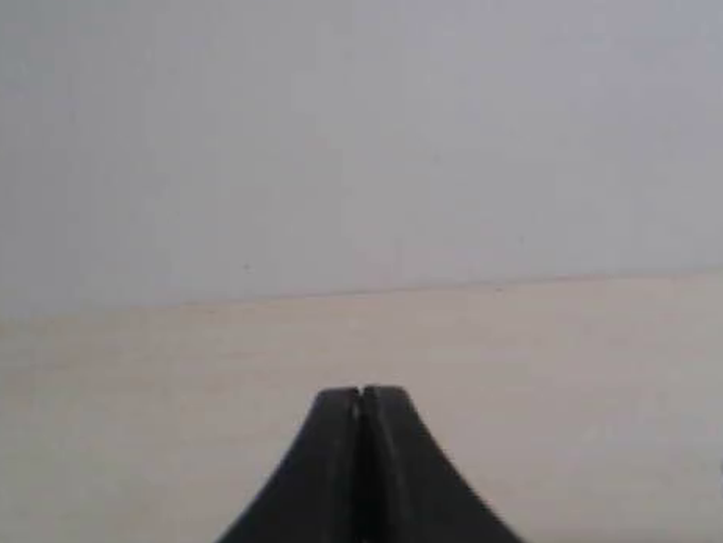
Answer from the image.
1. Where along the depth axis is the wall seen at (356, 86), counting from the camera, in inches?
25.1
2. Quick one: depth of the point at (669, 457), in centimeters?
48.1
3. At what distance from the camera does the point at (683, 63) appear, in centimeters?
65.5
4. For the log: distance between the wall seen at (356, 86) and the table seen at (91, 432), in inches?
13.2
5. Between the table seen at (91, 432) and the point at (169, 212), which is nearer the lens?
table seen at (91, 432)
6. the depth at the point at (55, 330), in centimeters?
66.4
